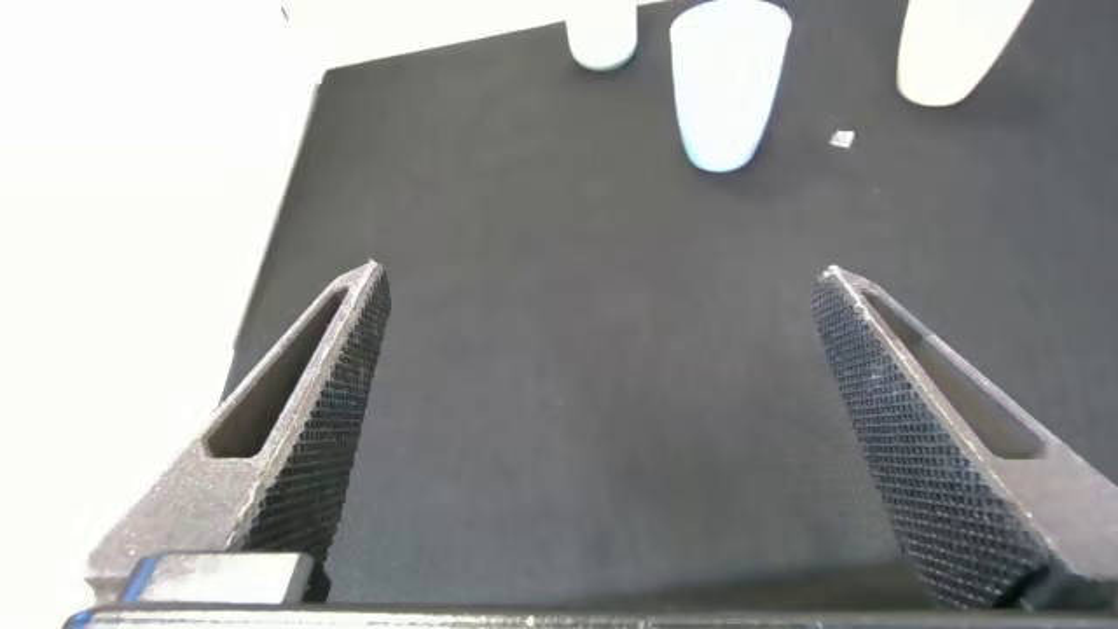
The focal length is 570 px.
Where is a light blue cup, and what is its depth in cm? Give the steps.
Pixel: (731, 34)
Opposite edges: (675, 86), (776, 86)
Apparent size = 776 - 675 = 101 px
True size ≈ 7.0 cm
Depth = focal length × true size / apparent size = 570 × 7.0 / 101 = 39.5 cm
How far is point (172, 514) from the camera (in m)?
0.070
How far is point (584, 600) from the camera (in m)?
0.288
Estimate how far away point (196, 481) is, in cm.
7.4
